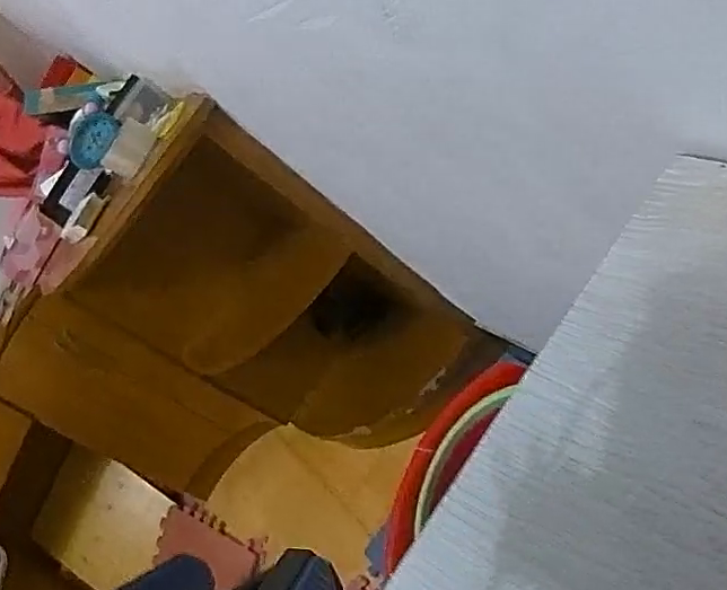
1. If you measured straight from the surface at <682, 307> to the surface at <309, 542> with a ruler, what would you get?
about 146.3cm
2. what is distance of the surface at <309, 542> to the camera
about 158.7cm
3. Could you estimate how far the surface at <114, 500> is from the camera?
about 210.5cm
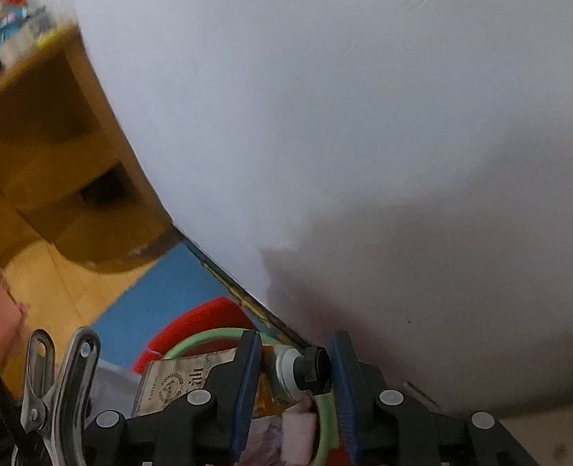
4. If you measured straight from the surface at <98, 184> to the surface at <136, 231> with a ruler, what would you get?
about 28.3cm
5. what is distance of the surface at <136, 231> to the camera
about 98.4cm
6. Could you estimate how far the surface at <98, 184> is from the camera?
about 102.4cm
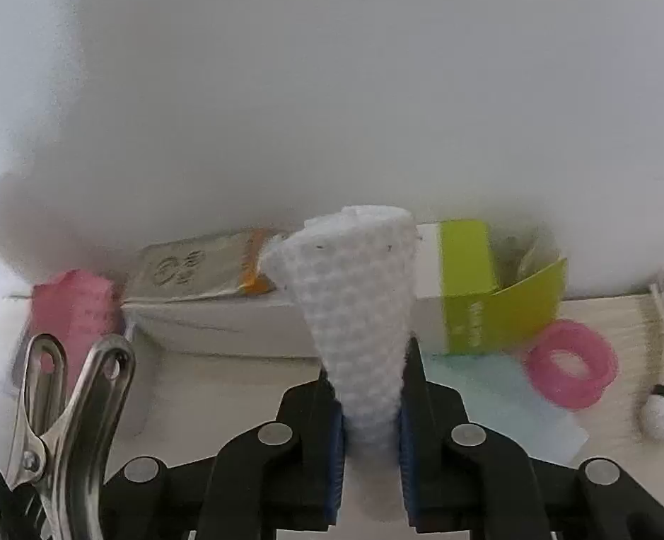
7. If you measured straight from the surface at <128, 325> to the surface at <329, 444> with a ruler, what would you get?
about 19.6cm
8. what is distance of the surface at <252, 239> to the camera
about 21.7cm
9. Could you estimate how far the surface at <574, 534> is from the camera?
about 6.0cm
